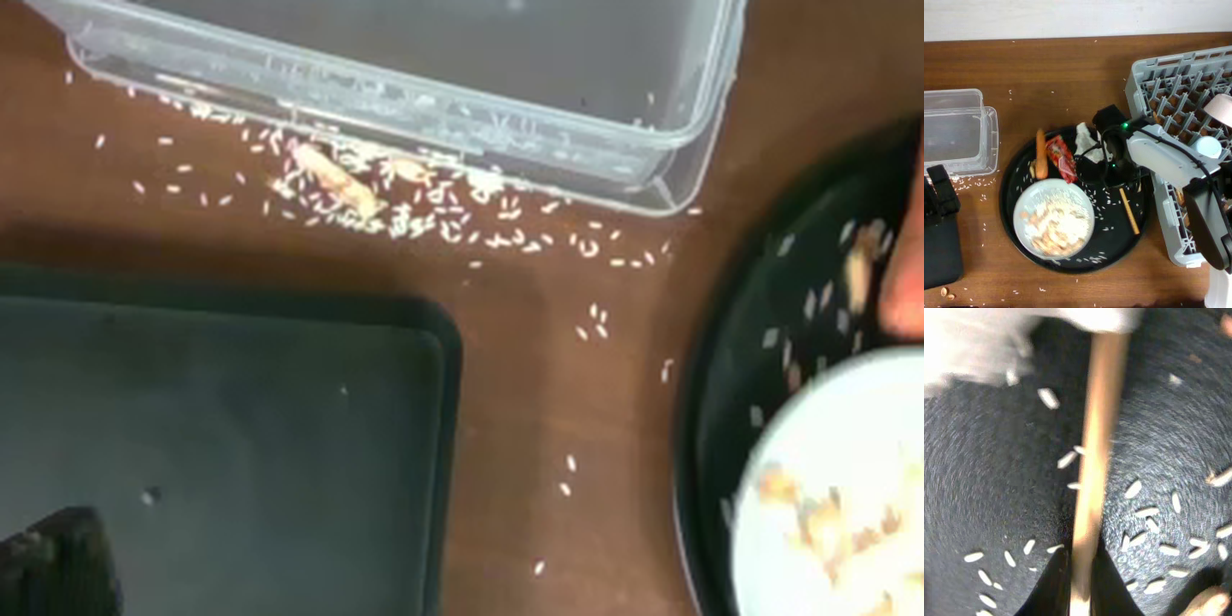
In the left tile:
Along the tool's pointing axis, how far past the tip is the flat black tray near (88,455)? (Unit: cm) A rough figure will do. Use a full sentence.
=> The flat black tray near (88,455) lies ahead of the gripper tips, along the gripper axis, by 25 cm.
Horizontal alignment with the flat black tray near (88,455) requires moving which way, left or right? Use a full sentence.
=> To reach the flat black tray near (88,455), the hand has to go left.
